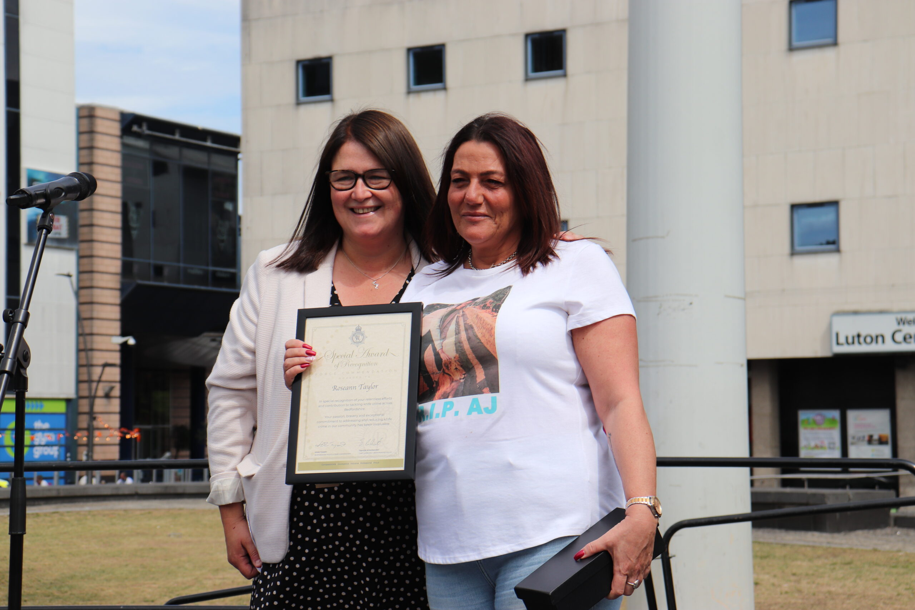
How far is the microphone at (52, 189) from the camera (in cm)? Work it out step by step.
Opposite edges: (8, 204), (94, 177)
Actual size across the line of sight: about 31.1 cm
Size in the image = sqrt((94 - 8)^2 + (204 - 177)^2) = 90 px
Focal length: about 1030 px
Depth = focal length * actual size / size in the image = 1030 * 31.1 / 90 = 355.9 cm
